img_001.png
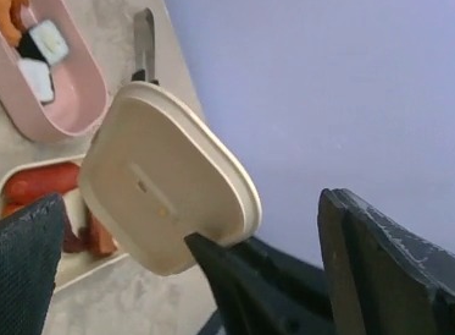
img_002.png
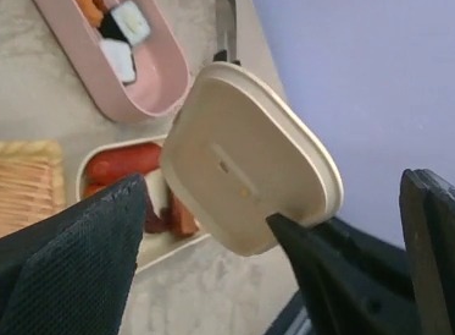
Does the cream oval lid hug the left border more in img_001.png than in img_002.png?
yes

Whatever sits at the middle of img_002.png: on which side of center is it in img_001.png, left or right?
left

